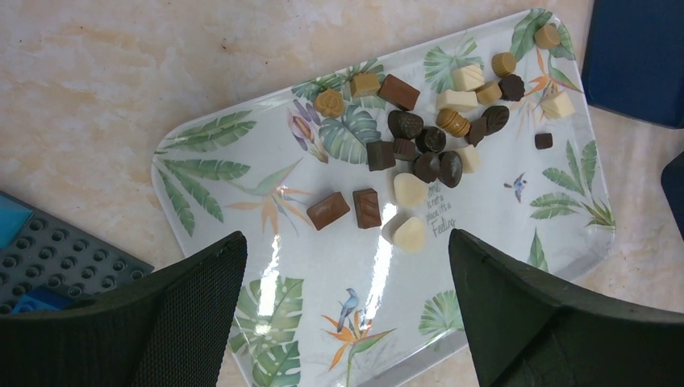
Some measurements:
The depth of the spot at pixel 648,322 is 50mm.
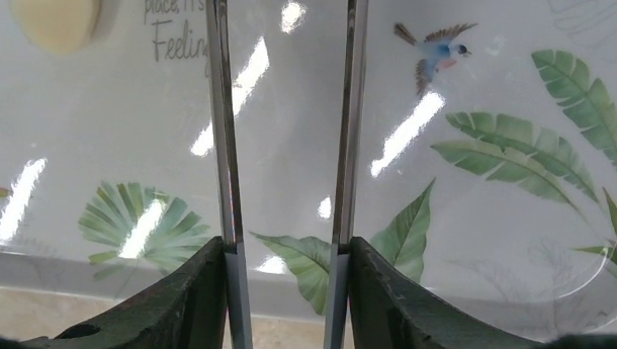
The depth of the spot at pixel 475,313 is 220mm.
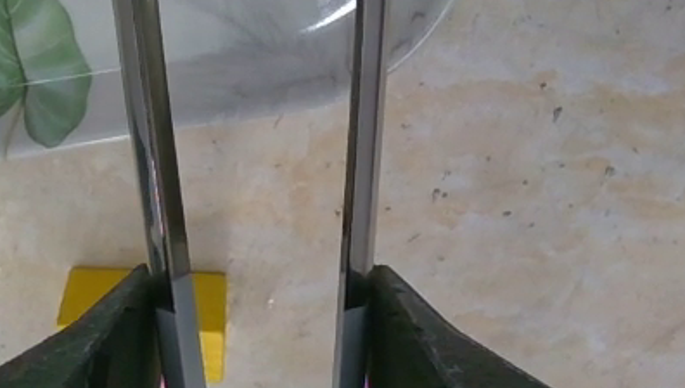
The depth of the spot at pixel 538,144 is 223mm.
